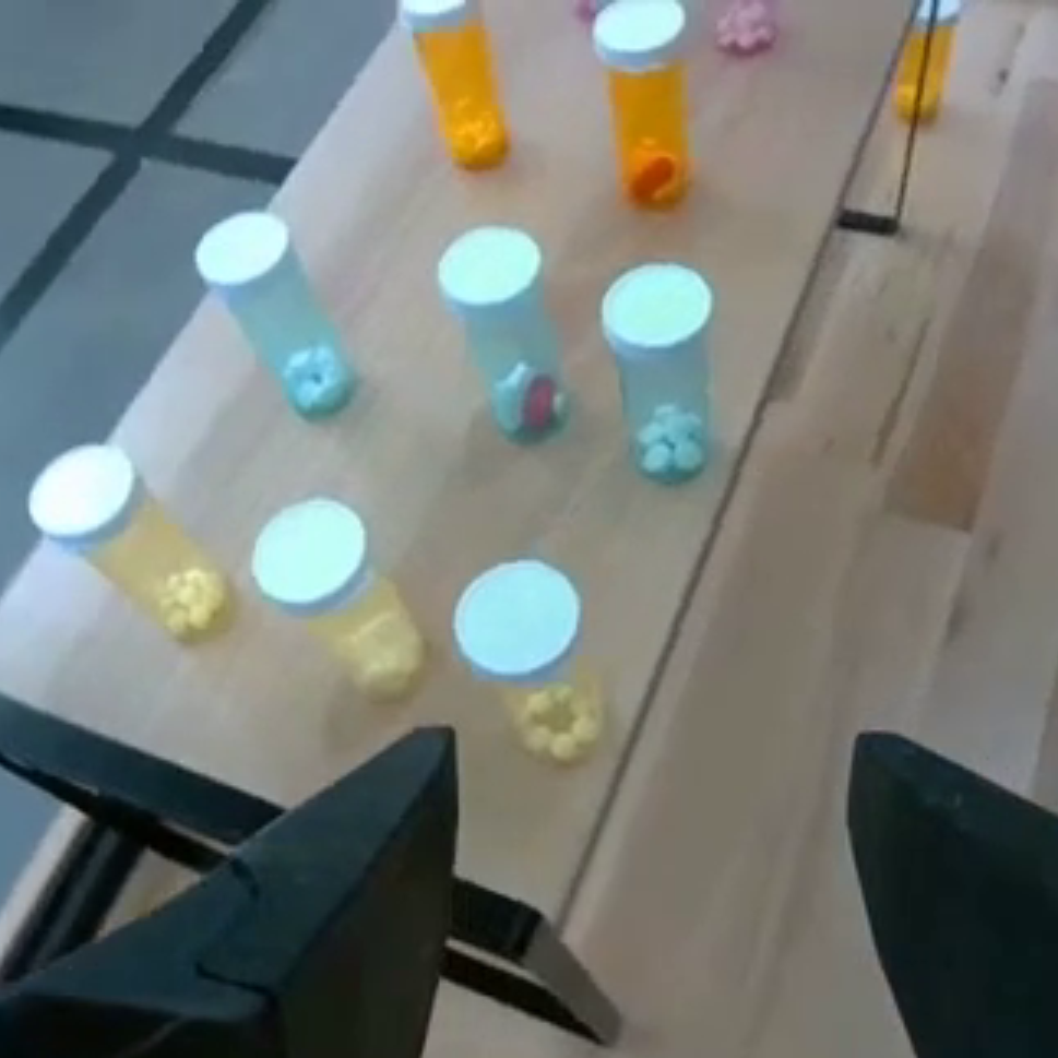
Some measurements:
### If someone looks at this photo as it is, which side, left or right, should they search for the yellow medicine bottle at <99, 519>?
left

### If one person said the white cap at <515, 617> is left of the yellow medicine bottle at <99, 519> and another said the yellow medicine bottle at <99, 519> is left of the white cap at <515, 617>, which claim would be wrong, the first claim or the second claim?
the first claim

